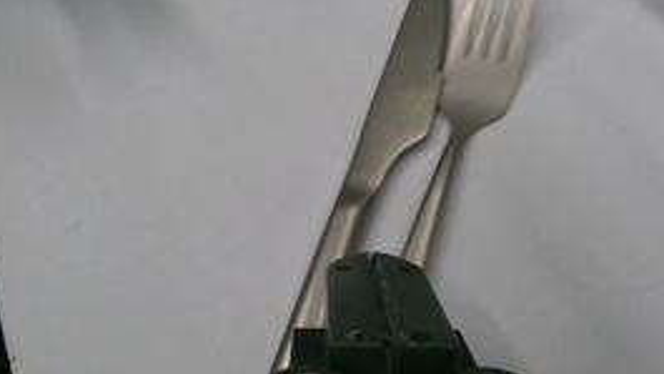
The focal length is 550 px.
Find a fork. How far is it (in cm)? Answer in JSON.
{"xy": [489, 33], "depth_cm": 18.4}
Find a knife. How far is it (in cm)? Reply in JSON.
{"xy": [399, 124], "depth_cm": 17.0}
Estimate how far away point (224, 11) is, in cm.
21.5
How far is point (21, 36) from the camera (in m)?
0.231
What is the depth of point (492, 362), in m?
0.136
